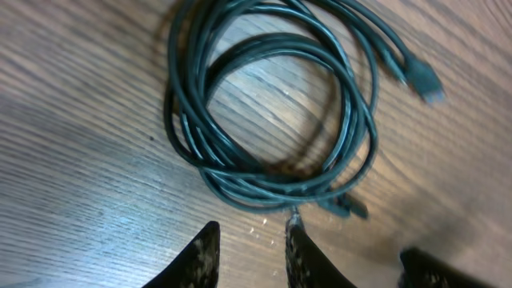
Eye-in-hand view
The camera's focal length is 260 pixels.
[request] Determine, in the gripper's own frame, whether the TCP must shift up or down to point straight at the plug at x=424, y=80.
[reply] up
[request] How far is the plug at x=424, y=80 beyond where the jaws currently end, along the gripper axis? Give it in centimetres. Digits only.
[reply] 11.6
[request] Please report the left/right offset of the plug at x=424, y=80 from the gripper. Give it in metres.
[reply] 0.121 right
